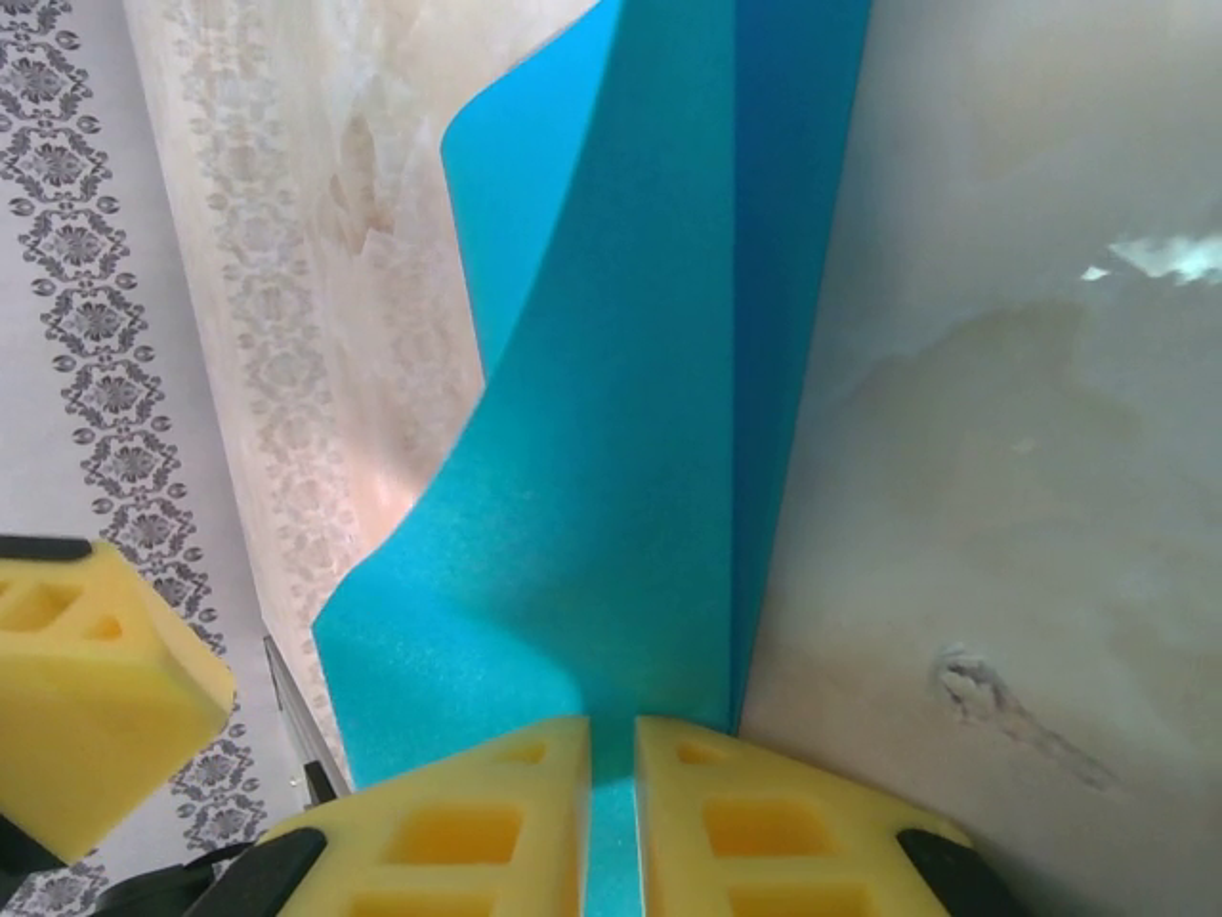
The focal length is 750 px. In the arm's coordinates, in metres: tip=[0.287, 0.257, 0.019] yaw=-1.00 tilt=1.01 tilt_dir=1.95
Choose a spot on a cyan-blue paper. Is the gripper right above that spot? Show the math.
Cyan-blue paper: at (642, 176)
Spot straight below the gripper: (676, 725)
Gap right in the image ≈ 0.008 m (measured in the arm's xy plane; from this camera angle, the point appears left of the landing spot)
Gap up in the image ≈ 0.066 m
Image right, in the arm's axes = (cos(yaw), sin(yaw)) = (cos(-1.00), sin(-1.00)) = (0.540, -0.841)
Image up, in the arm's axes = (-sin(yaw), cos(yaw)) = (0.841, 0.540)
Move = gap right · image right + gap up · image up = 0.008 · (0.540, -0.841) + 0.066 · (0.841, 0.540) = (0.060, 0.029) m
Goal = tip + move = (0.287, 0.257) + (0.060, 0.029) = (0.347, 0.286) m
Length of the move = √(0.060² + 0.029²) = 0.067 m
Lined up (within 0.02 m)? 0.067 ≥ 0.02, so no
